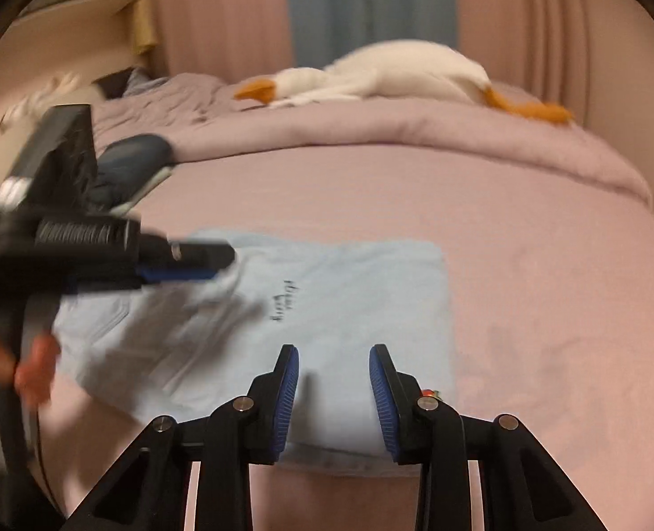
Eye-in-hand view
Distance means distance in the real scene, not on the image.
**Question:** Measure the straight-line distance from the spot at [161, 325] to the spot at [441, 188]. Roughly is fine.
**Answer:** 374 mm

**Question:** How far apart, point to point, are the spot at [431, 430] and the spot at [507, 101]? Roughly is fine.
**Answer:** 758 mm

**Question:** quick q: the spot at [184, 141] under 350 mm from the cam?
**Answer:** no

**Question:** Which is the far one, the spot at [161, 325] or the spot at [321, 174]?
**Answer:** the spot at [321, 174]

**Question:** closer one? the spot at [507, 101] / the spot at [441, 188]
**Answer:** the spot at [441, 188]

